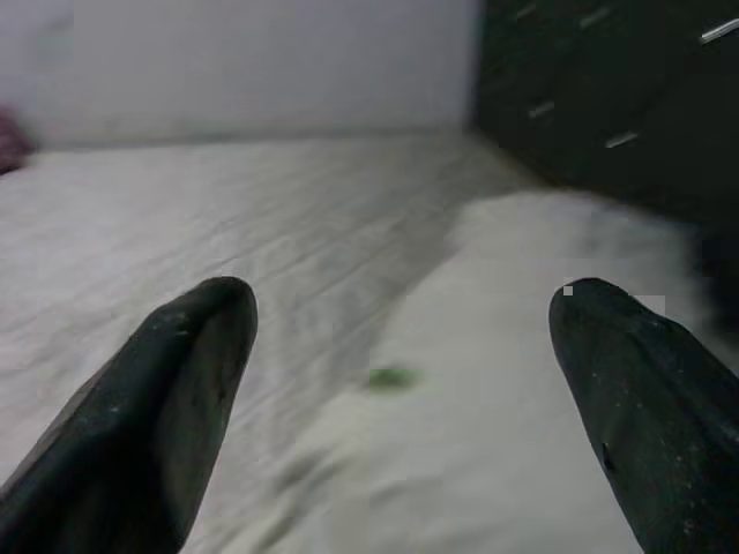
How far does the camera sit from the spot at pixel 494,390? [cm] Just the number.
36.5
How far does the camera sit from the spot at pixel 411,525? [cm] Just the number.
33.1
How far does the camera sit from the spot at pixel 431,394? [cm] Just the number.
37.4
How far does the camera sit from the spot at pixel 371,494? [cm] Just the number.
34.7
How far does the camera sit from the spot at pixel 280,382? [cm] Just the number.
56.2
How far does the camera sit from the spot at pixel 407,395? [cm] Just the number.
37.9
